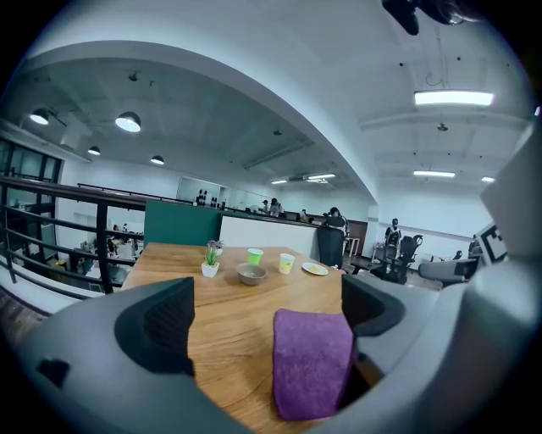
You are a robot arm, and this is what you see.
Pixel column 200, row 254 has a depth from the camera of 23 inches.
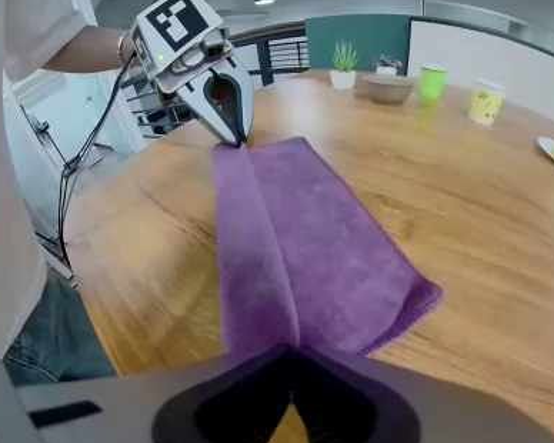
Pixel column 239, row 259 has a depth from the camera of 7 inches.
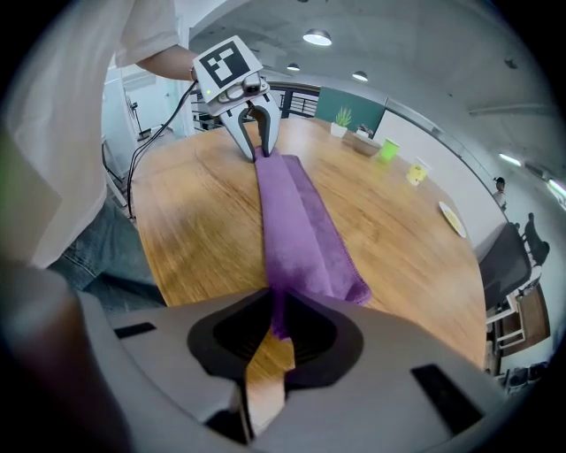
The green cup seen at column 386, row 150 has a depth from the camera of 16 inches.
